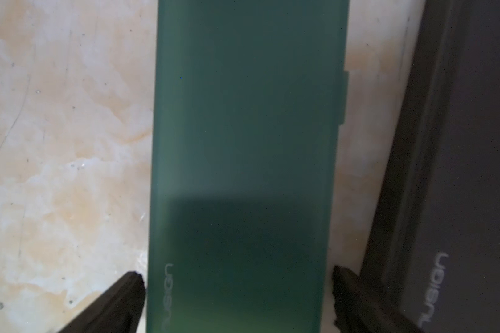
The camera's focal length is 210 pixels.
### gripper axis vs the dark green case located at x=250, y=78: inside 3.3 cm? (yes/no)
No.

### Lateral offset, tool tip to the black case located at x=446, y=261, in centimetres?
7.2 cm right.

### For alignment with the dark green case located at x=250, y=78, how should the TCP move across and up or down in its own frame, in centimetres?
0.6 cm right, 8.1 cm up.

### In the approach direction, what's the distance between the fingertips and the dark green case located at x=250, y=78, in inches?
1.0 in.

